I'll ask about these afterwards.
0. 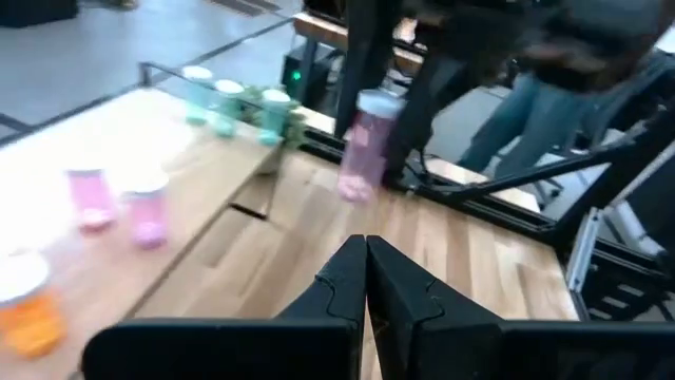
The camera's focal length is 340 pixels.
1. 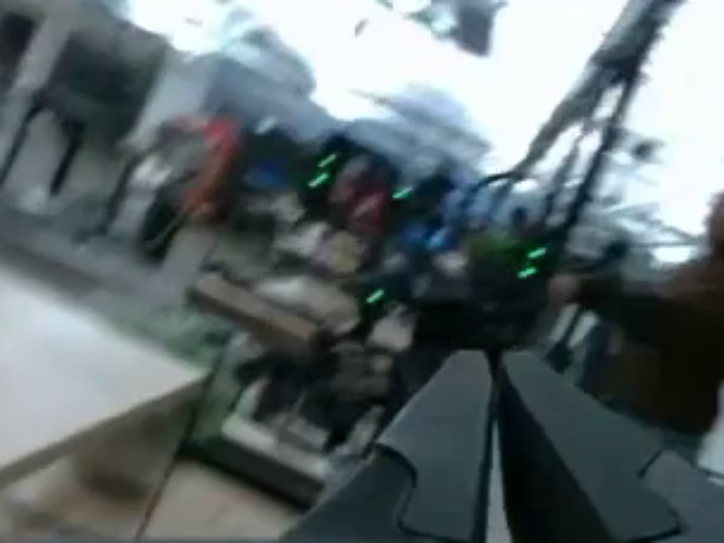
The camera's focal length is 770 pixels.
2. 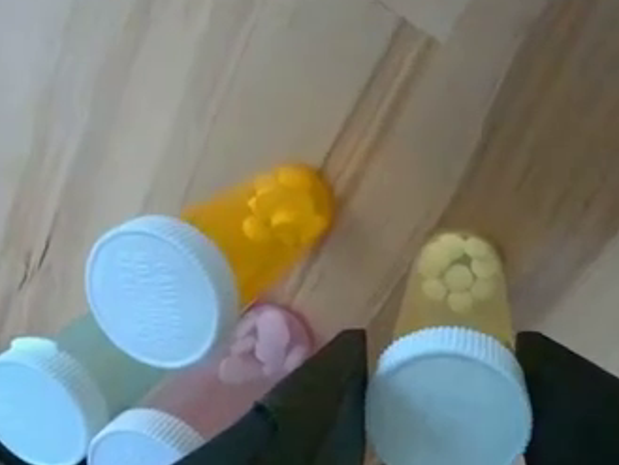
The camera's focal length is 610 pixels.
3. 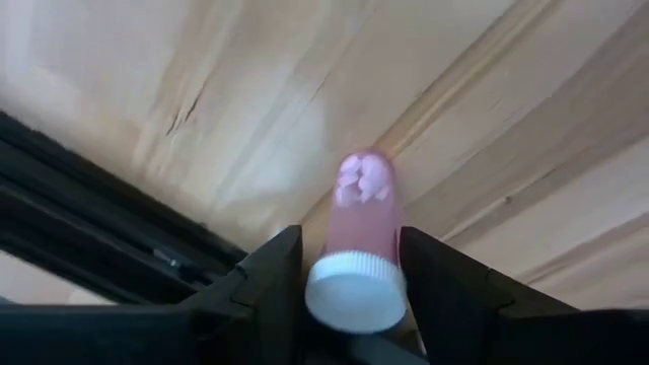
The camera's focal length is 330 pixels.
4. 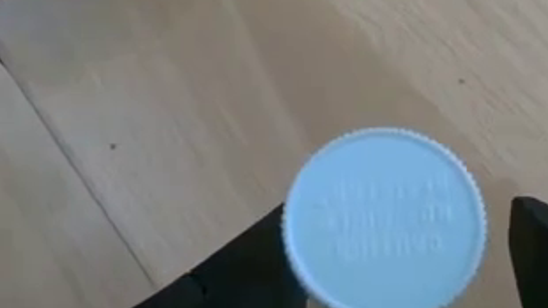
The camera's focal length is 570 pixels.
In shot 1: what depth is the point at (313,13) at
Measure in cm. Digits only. 501.5
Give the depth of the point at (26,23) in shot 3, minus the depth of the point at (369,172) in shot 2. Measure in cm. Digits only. -4.7
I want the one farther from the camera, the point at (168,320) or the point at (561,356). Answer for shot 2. point at (168,320)
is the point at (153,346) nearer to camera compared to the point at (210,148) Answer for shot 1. yep
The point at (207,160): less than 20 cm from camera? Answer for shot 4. yep
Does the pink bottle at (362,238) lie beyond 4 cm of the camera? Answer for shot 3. yep
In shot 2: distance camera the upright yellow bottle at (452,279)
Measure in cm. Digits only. 12.4
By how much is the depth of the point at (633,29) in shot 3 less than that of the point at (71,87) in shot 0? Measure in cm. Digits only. 199.1
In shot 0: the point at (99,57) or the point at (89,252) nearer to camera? point at (89,252)
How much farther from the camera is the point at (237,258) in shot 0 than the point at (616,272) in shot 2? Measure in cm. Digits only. 31.7
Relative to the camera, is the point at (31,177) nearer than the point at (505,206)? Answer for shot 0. yep
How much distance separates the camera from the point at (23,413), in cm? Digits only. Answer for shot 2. 13.1
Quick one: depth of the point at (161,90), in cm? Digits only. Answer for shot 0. 44.5
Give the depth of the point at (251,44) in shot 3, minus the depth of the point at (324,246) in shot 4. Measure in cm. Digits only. 3.1
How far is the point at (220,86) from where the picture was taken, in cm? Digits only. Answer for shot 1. 519.7
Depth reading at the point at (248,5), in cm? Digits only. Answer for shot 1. 510.7
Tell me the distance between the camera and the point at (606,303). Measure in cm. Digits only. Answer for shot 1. 193.5
